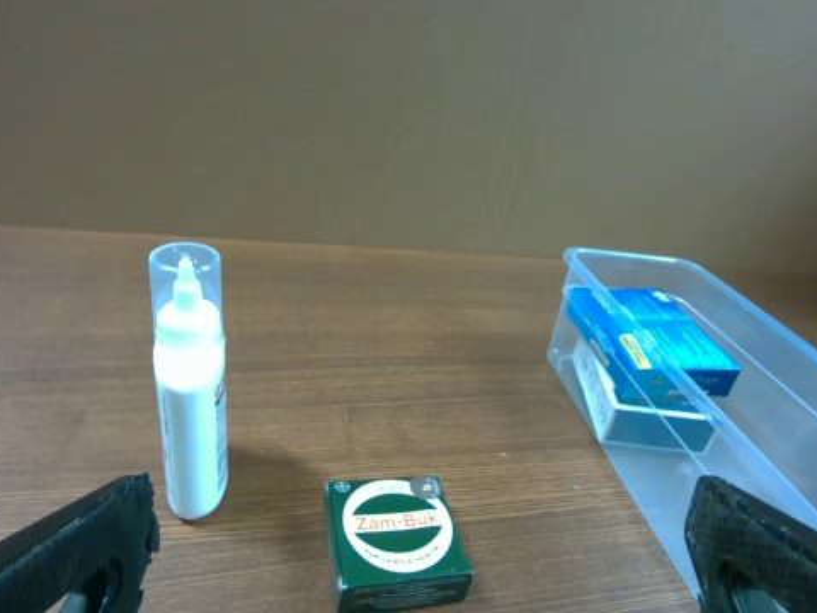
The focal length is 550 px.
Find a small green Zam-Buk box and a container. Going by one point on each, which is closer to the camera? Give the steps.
Small green Zam-Buk box: pixel (402, 569), depth ≈ 25.6 cm
Container: pixel (816, 445), depth ≈ 36.0 cm
Depths: 25.6 < 36.0
Closer to the camera: small green Zam-Buk box
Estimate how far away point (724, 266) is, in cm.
77.6
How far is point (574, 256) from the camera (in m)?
0.437
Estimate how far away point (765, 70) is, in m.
0.629
